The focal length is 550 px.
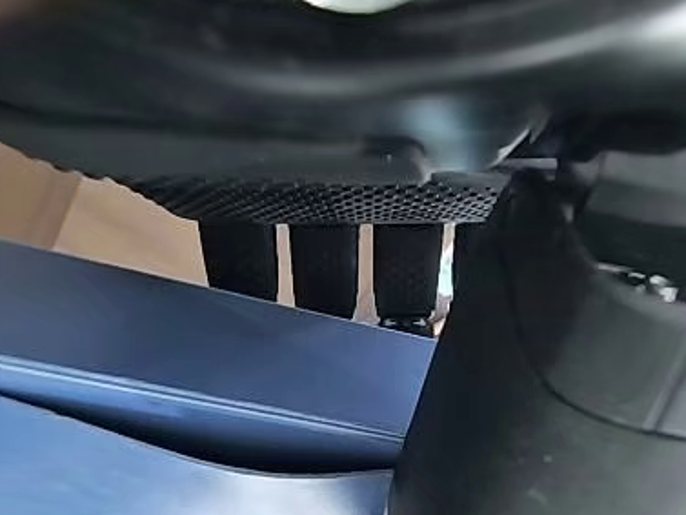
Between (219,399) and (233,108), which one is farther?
(219,399)

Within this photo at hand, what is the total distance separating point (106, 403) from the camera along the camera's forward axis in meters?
0.113

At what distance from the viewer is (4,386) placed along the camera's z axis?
0.115m

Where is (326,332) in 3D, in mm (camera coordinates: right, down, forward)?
(-4, 17, 120)

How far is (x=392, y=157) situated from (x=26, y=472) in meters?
0.115

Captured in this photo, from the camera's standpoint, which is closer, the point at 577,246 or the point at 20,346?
the point at 577,246

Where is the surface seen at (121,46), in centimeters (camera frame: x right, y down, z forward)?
(-2.1, -1.9, 5.6)

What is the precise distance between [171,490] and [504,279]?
95 millimetres

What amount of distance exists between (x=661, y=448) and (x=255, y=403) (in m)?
0.073

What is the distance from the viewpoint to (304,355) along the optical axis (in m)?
0.115

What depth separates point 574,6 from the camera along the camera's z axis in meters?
0.049

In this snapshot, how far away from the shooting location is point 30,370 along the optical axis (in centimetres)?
11.2

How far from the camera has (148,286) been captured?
0.121 m

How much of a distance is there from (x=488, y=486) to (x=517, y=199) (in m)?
0.039

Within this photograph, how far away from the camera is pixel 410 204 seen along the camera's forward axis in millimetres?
110

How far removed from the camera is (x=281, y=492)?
0.374 ft

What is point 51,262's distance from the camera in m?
0.121

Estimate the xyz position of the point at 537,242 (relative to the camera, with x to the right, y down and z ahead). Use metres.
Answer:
(0.022, -0.002, 0.063)
